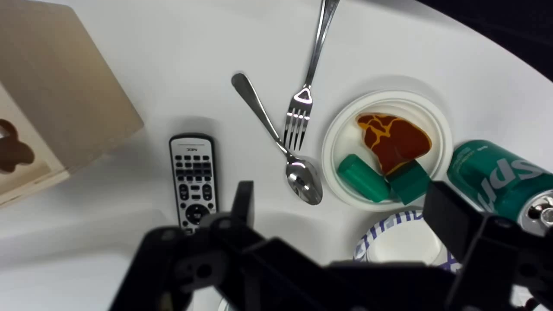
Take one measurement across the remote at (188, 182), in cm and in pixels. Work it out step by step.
Physical size ≈ 4.9 cm
Endpoints: (174, 184), (214, 179)
Apparent size = √((214 − 174)² + (184 − 179)²) = 40 px
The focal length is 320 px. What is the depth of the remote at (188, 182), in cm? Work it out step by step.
Depth = focal length × physical size / apparent size = 320 × 4.9 / 40 = 39.2 cm
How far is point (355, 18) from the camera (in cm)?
32.9
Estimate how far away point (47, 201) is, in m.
0.41
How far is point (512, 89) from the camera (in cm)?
35.5
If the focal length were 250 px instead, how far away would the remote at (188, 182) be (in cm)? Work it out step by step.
Depth = focal length × physical size / apparent size = 250 × 4.9 / 40 = 30.6 cm
